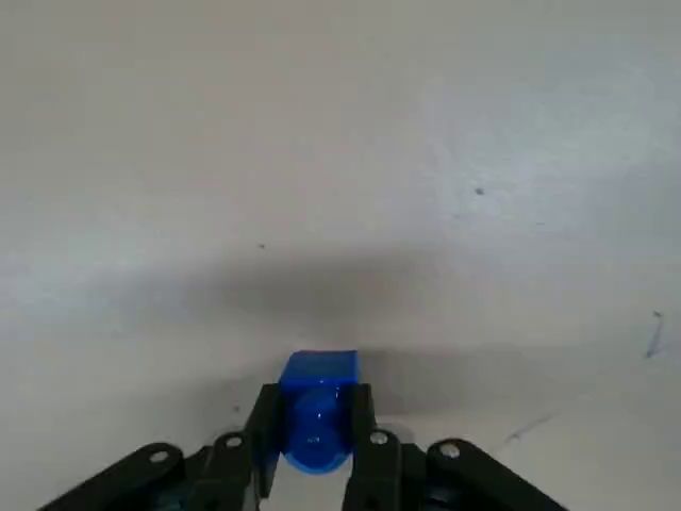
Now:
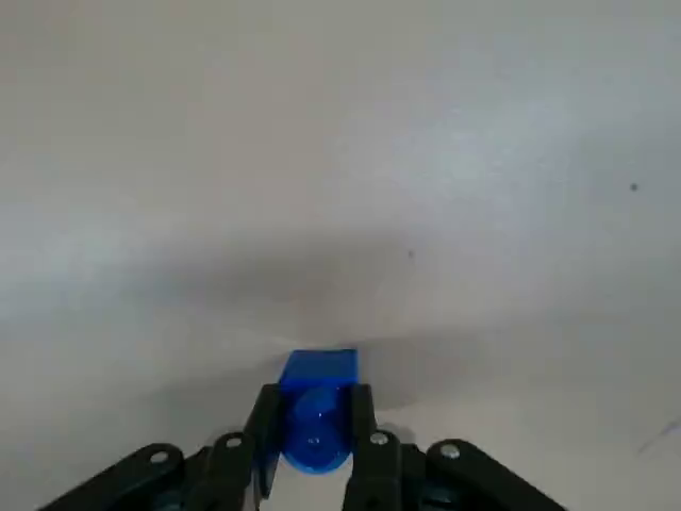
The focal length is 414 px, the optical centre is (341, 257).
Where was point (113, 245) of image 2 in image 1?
[0, 220]
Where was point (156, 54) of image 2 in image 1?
[44, 50]
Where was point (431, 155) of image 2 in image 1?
[279, 151]
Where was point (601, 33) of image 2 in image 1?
[445, 39]
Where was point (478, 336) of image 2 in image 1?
[318, 328]
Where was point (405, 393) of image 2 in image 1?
[248, 377]
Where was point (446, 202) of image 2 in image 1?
[291, 196]
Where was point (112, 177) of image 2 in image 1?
[2, 158]
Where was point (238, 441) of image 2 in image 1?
on the gripper
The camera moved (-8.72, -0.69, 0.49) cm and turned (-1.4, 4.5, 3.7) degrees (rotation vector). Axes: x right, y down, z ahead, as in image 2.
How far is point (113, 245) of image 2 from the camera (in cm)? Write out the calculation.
Same point in image 1: (0, 220)
Lens distortion: small
Without the rotation = (0, 220) rotated by (1.4, -4.5, -3.7) degrees = (-61, 232)
Shift in x = -61 - 113 = -174 px
Pixels from centre = -61 - 341 = -402 px
Depth = (focal length * move right - pixels from centre * move ahead) / shift = (414 * (-8.72) - (-402) * 0.49) / (-174) = (-3610.08 - (-196.98)) / (-174) = -3413.1 / (-174) = 19.6 cm
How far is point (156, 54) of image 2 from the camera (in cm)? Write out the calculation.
Same point in image 1: (44, 50)
Lens distortion: small
Without the rotation = (44, 50) rotated by (1.4, -4.5, -3.7) degrees = (-27, 46)
Shift in x = -27 - 156 = -183 px
Pixels from centre = -27 - 341 = -368 px
Depth = (focal length * move right - pixels from centre * move ahead) / shift = (414 * (-8.72) - (-368) * 0.49) / (-183) = (-3610.08 - (-180.32)) / (-183) = -3429.76 / (-183) = 18.7 cm
